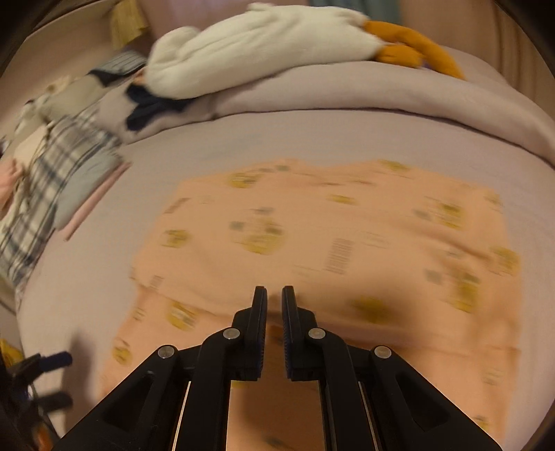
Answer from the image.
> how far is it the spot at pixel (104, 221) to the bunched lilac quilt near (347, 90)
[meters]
Approximately 0.473 meters
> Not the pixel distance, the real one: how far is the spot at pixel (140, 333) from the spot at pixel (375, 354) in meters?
Approximately 0.191 meters
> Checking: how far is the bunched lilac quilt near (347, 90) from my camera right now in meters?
Approximately 0.273 meters
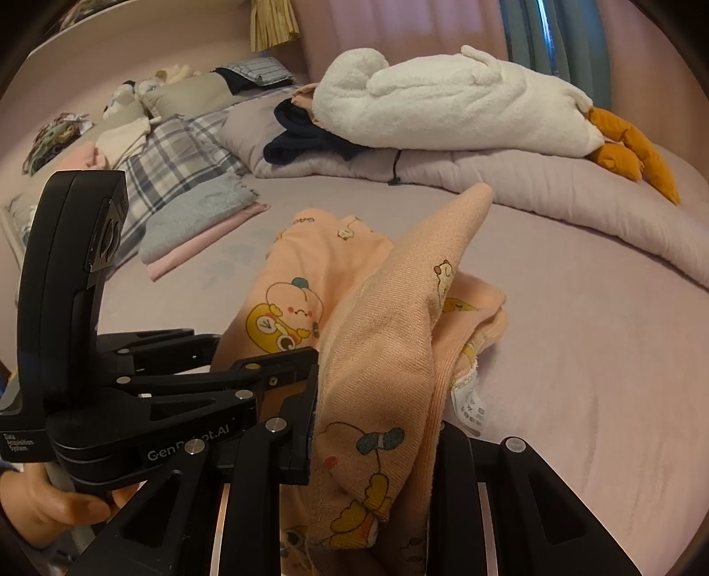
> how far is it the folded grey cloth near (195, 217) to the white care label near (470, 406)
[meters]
Approximately 0.467 meters
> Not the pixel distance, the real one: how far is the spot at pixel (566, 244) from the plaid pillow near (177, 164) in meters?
Approximately 0.833 meters
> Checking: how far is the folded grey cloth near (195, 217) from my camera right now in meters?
Approximately 0.390 meters
